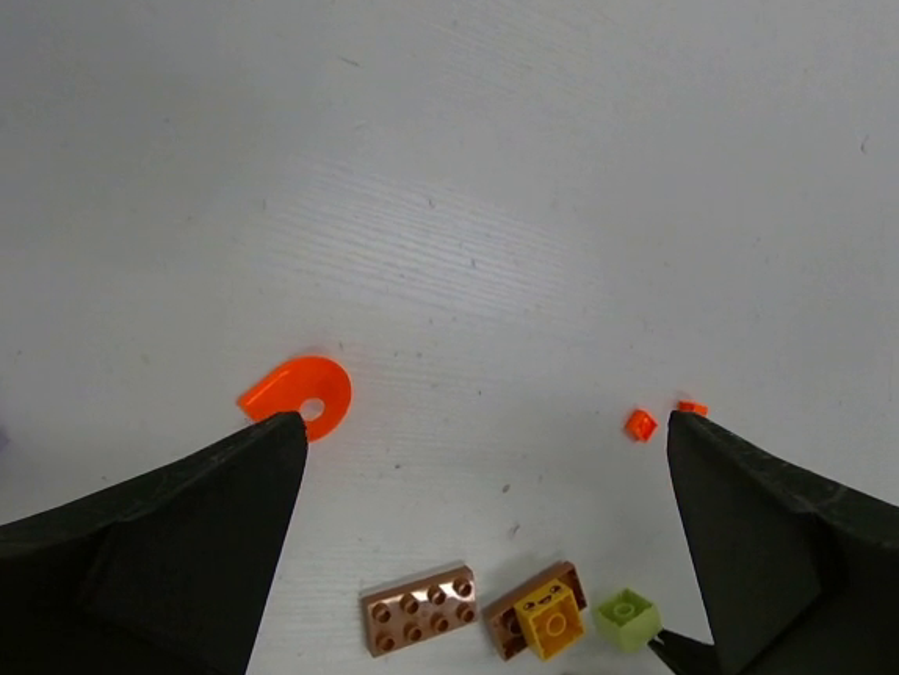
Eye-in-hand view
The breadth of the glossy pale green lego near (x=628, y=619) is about 1.4 inches.
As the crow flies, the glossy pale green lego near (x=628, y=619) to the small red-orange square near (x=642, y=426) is 4.9 inches.
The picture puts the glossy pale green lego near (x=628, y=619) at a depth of 15.7 inches.
